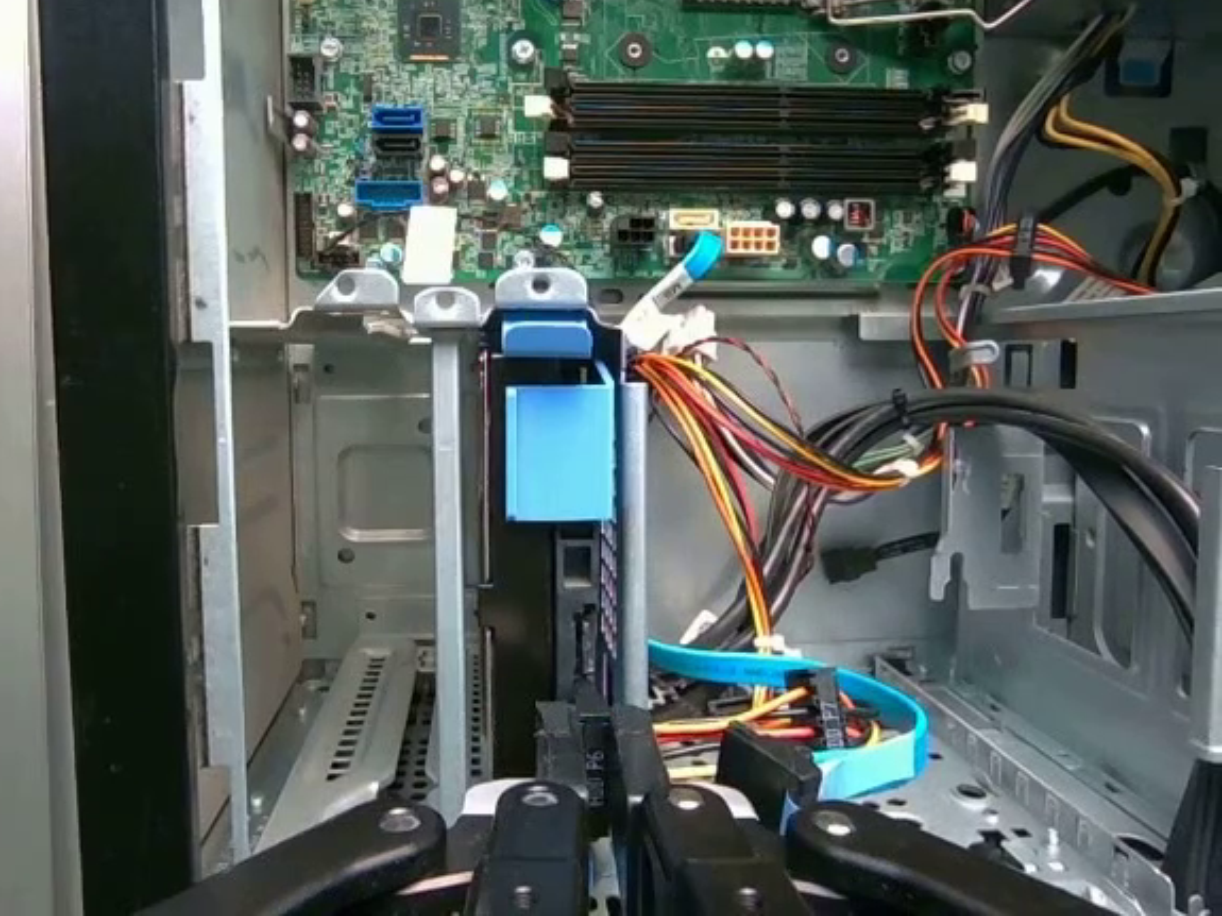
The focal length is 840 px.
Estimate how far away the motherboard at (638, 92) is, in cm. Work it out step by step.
Physical size ≈ 23.8 cm
Edges: (287, 92), (968, 92)
Size in the image = 968 − 287 = 681 px
Distance from the camera = focal length × physical size ÷ size in the image = 840 × 23.8 ÷ 681 = 29.4 cm
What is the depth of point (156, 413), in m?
0.141
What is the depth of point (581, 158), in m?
0.292
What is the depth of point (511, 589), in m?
0.169
